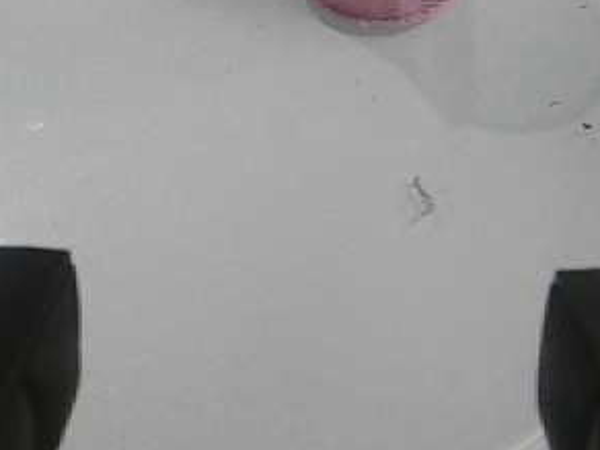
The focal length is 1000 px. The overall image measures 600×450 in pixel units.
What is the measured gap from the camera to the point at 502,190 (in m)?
0.390

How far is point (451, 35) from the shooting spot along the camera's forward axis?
42.3 cm

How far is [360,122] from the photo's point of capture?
1.327 ft

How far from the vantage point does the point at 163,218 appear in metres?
0.387

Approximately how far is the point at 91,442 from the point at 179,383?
0.112 feet

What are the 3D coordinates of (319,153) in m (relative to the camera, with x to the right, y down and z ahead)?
(0.008, -0.028, 0.399)

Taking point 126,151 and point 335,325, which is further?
point 126,151

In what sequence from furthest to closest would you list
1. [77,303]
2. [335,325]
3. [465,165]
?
[465,165]
[335,325]
[77,303]

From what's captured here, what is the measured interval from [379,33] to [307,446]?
174 mm

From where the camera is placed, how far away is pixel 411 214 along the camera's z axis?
387mm

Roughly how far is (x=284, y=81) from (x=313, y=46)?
0.022 metres

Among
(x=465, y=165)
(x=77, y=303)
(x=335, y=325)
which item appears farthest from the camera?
(x=465, y=165)

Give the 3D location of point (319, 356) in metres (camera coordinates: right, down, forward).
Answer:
(0.007, 0.045, 0.363)

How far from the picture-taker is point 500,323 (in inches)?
14.45

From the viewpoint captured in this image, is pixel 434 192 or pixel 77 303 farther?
pixel 434 192

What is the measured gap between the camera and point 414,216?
1.267 ft

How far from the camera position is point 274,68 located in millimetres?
417

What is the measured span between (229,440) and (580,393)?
10.32 inches

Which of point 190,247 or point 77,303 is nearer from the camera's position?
point 77,303

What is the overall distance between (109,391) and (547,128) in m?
0.195

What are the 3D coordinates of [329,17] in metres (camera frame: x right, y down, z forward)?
(0.013, -0.089, 0.428)

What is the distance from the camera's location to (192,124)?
0.405 meters

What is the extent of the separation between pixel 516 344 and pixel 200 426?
0.113 meters
